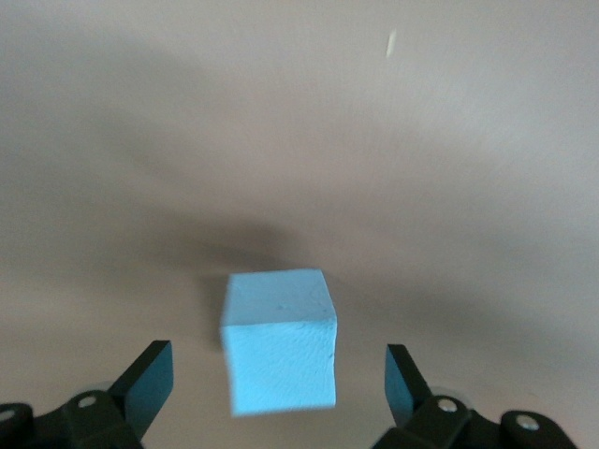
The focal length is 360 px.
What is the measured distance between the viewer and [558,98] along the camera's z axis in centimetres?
20.6

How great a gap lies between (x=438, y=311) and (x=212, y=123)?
0.19 meters

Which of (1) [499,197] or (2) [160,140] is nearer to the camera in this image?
(2) [160,140]

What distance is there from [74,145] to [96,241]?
0.179 feet

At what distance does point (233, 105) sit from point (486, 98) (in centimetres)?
14.1

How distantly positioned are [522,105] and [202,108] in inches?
7.06

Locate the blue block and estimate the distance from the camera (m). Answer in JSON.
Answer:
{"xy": [280, 341], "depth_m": 0.154}

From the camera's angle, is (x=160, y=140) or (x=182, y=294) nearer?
(x=160, y=140)

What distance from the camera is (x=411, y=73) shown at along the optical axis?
0.638 ft

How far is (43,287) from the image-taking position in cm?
21.3

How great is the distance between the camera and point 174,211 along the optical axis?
0.21 metres

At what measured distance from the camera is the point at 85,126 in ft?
0.61

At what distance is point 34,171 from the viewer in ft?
0.63

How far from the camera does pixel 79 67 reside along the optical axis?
0.18 m

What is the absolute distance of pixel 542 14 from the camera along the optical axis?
0.629 feet

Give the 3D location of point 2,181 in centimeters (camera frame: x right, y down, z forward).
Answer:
(-16.0, -2.5, 19.2)

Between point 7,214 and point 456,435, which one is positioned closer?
point 456,435

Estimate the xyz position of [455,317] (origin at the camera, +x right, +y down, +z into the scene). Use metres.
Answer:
(0.105, 0.061, 0.249)
